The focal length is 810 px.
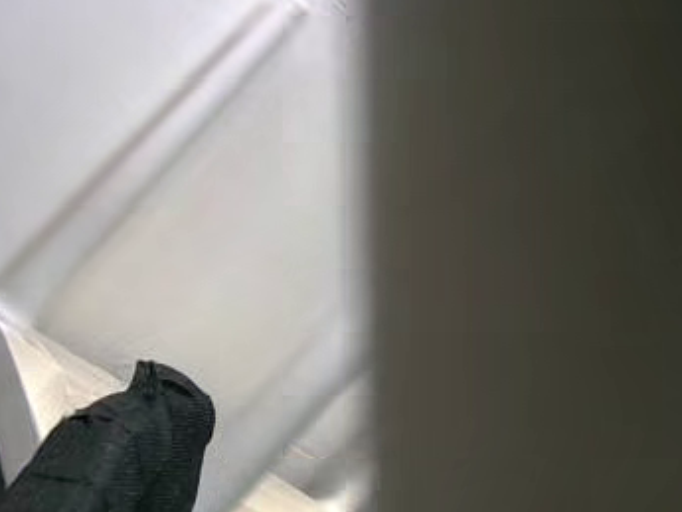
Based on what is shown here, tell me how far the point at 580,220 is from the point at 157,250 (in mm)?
687

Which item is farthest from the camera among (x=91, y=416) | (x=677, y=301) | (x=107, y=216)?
(x=107, y=216)

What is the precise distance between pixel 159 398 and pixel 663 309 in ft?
0.178

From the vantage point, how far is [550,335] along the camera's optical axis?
0.067 meters

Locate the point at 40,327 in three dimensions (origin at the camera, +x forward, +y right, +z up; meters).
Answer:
(0.686, -0.247, -0.060)

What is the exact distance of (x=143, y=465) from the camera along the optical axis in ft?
0.262

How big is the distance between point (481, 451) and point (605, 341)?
1.4cm

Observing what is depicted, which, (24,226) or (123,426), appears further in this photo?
(24,226)

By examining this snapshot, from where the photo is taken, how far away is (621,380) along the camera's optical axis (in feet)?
0.207

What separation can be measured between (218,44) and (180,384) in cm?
62.0

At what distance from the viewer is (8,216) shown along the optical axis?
653 millimetres

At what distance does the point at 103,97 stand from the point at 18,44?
0.071m

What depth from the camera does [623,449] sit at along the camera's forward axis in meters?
0.060

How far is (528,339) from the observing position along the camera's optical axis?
0.068 metres

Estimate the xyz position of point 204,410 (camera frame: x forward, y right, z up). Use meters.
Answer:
(0.099, -0.016, -0.019)

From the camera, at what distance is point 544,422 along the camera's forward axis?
64mm

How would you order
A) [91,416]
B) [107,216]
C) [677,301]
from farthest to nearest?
[107,216] → [91,416] → [677,301]

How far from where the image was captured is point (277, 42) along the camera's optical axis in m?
0.680

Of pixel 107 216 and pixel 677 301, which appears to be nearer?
pixel 677 301

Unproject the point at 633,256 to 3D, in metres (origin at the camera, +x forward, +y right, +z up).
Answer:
(0.066, 0.025, 0.000)

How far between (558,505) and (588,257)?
0.85 inches

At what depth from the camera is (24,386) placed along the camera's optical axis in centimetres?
57.6

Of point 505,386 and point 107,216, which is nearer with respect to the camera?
point 505,386
